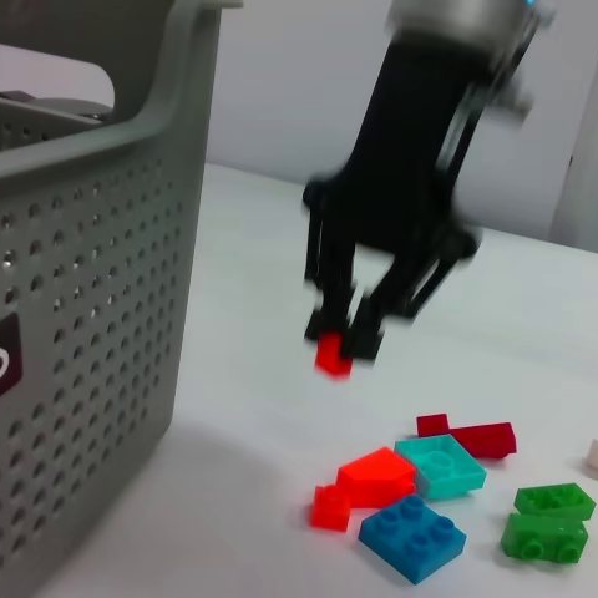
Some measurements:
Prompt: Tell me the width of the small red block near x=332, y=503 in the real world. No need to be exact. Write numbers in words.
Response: fifteen millimetres

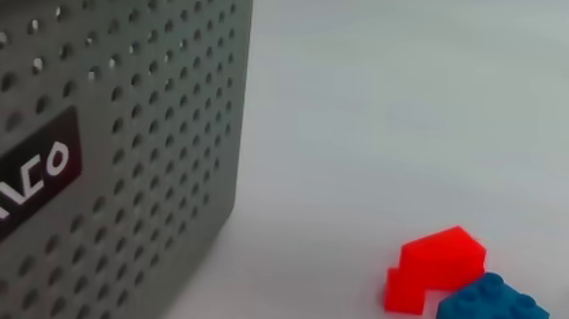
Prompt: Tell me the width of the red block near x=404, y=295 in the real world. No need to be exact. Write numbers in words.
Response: fifteen millimetres

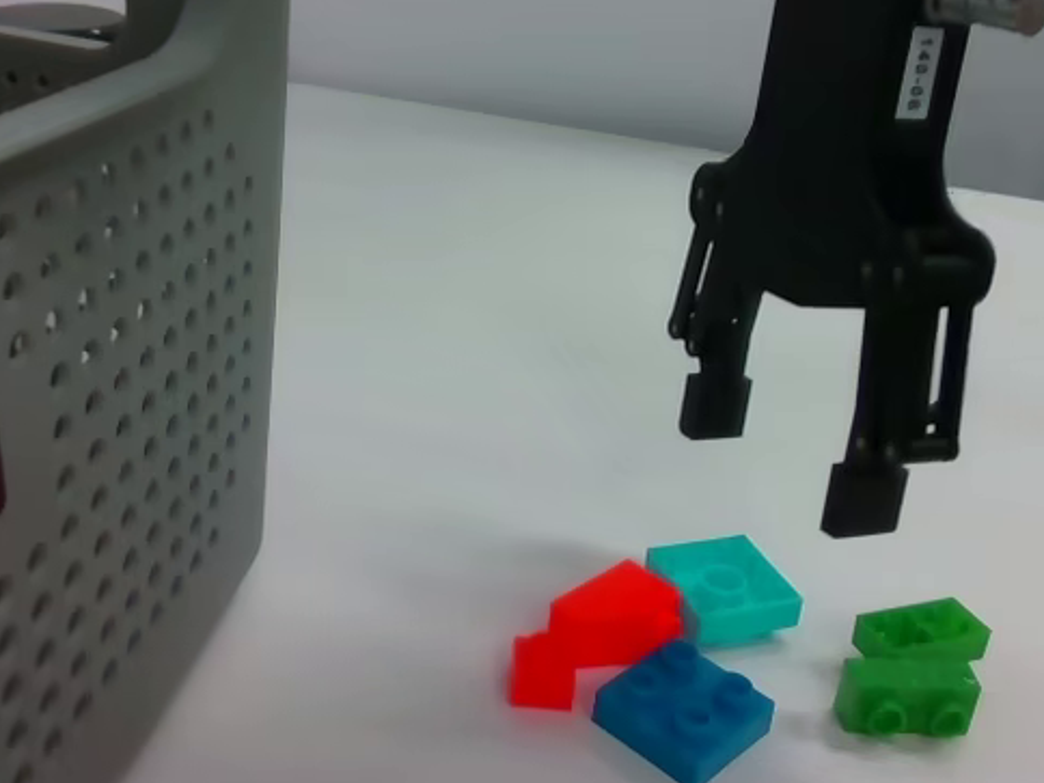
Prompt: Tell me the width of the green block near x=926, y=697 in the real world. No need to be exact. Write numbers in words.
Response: seventeen millimetres

